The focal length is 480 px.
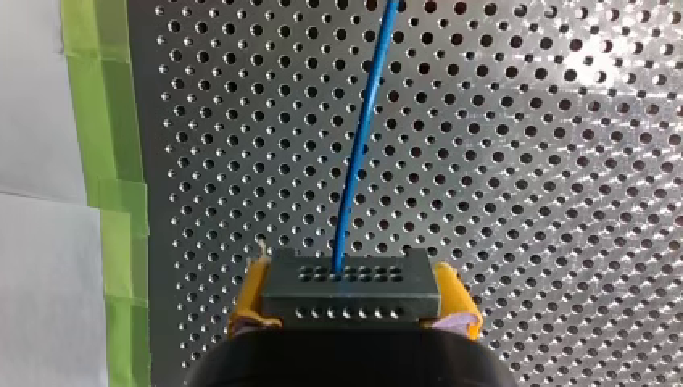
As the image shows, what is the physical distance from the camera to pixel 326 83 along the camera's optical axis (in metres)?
0.353

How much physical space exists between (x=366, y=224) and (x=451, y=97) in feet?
0.384

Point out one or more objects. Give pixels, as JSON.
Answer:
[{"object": "blue cable", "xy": [360, 145]}, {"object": "connector", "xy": [350, 284]}]

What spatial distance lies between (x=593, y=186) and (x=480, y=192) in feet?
0.265

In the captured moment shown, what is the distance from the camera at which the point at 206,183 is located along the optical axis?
38.6 cm

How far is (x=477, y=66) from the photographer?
340 mm

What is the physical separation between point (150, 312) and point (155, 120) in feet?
0.563

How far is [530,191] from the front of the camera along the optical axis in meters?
0.366

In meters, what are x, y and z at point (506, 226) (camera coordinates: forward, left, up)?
(0.377, -0.126, -0.015)

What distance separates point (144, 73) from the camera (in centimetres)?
36.2

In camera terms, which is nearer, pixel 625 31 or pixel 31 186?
pixel 625 31

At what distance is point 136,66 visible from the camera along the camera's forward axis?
361 millimetres

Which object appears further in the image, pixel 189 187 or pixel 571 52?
pixel 189 187

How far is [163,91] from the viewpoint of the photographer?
1.199 feet

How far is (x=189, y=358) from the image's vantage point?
44.4 centimetres

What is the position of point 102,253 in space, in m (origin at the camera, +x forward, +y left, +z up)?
(0.417, 0.206, -0.040)

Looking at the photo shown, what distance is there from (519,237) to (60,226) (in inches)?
14.89

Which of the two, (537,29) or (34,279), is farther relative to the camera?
(34,279)
